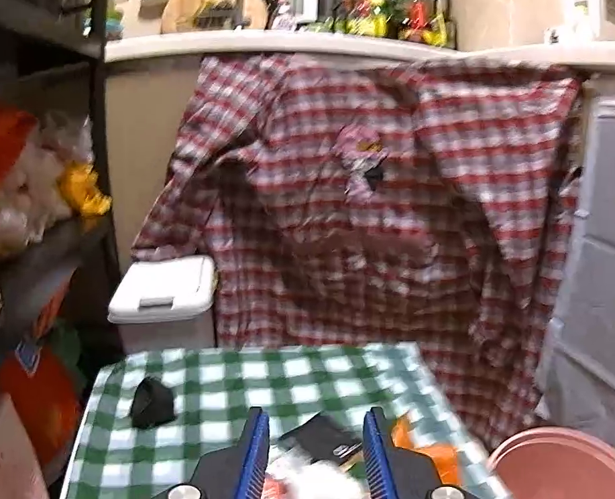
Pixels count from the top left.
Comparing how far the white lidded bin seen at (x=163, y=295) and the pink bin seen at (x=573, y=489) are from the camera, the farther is the white lidded bin.
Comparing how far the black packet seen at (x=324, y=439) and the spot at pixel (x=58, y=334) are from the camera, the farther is the spot at pixel (x=58, y=334).
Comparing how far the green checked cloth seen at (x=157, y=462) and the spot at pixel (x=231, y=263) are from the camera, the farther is the spot at pixel (x=231, y=263).
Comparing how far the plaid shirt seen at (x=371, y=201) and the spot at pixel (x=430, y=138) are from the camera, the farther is the plaid shirt seen at (x=371, y=201).
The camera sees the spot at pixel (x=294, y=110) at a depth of 81 centimeters.
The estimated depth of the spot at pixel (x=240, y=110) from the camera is 80 centimeters.
